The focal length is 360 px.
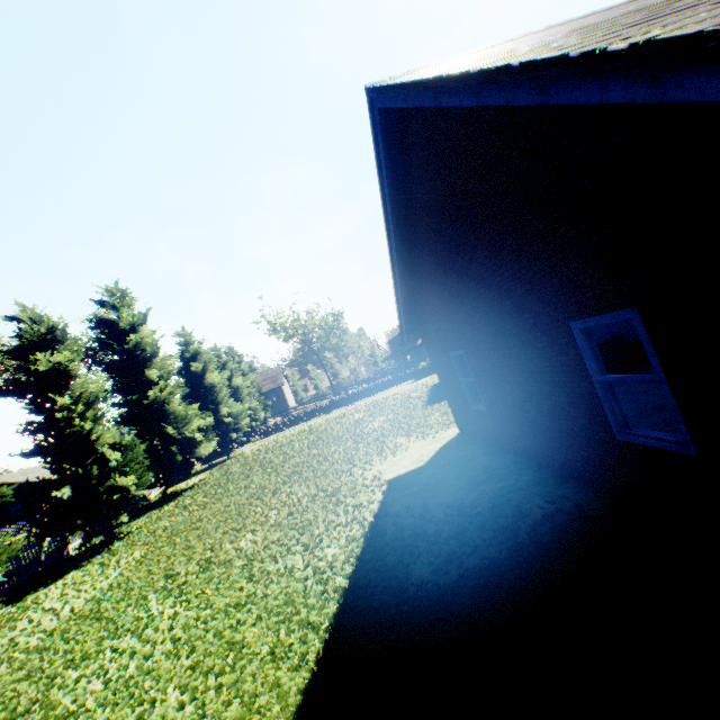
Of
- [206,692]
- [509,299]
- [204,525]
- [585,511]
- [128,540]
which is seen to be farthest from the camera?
[128,540]

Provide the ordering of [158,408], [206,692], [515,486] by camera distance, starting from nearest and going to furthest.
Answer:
[206,692]
[515,486]
[158,408]

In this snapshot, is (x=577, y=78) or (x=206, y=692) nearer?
(x=577, y=78)

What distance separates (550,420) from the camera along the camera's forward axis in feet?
19.6

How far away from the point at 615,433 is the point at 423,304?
20.7 ft

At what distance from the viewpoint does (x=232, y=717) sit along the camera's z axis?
12.2 feet

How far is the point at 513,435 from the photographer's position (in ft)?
25.1

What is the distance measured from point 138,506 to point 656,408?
1004 inches

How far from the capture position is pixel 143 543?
1259cm

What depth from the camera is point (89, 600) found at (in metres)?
8.88

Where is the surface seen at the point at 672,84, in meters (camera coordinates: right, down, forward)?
(1.90, -1.67, 2.19)

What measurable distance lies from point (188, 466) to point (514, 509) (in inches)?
832

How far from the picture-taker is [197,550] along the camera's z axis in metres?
9.41

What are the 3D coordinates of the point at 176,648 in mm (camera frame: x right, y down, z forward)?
(-2766, 4340, 5414)

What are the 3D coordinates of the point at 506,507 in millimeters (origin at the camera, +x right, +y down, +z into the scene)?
(2340, 2358, 5738)

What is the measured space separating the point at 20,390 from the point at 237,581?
13.7 meters

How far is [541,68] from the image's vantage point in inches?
115

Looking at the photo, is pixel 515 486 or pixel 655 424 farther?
pixel 655 424

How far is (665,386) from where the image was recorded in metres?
3.62

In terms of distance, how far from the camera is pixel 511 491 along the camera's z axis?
6.22m

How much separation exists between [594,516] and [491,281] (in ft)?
12.4

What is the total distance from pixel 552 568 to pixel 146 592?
8302 millimetres

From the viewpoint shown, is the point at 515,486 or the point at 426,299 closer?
the point at 515,486
